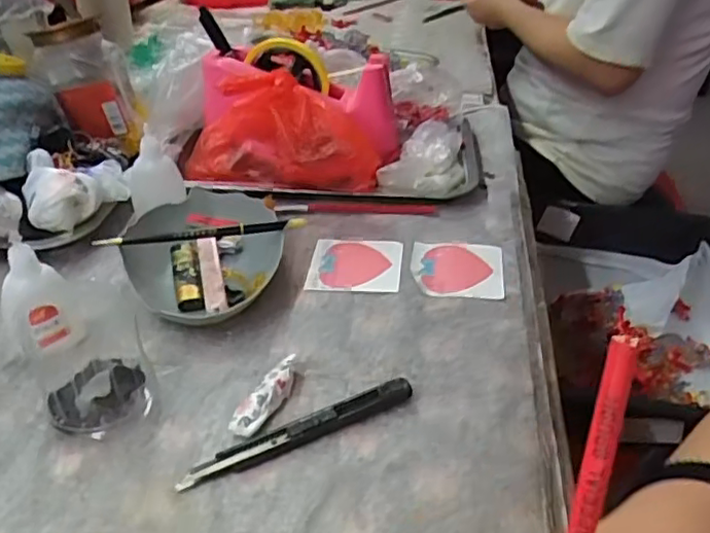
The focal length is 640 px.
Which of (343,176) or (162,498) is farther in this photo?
(343,176)

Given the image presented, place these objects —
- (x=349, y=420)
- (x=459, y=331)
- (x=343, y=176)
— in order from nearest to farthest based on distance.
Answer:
(x=349, y=420) < (x=459, y=331) < (x=343, y=176)

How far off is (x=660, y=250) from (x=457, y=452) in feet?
2.461

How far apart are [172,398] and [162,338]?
0.059 meters

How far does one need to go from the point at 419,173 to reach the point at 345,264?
132 mm

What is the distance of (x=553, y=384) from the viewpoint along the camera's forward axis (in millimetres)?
436

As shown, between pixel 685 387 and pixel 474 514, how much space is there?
21.26 inches

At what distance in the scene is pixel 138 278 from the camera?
0.481 m

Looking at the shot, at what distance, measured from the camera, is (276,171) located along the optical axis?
60.1cm

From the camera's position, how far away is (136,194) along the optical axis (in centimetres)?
56.2

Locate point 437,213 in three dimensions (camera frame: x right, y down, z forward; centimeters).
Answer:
(7.5, -4.8, 58.3)

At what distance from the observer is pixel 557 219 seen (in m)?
0.997

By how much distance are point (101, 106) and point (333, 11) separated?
26.57 inches

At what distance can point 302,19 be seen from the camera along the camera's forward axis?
1.168m

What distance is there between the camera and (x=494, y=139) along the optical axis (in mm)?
697

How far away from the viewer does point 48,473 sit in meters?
0.358

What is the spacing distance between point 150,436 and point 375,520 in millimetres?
142

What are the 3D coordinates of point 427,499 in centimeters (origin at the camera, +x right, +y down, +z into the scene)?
(3.9, 12.4, 34.4)

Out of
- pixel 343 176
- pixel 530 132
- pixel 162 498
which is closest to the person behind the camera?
pixel 162 498

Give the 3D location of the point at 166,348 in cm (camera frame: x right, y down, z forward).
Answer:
(-13.0, 5.6, 44.4)

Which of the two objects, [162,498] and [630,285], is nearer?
[162,498]

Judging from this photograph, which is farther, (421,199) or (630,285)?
(630,285)

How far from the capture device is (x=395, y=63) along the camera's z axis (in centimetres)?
89.5
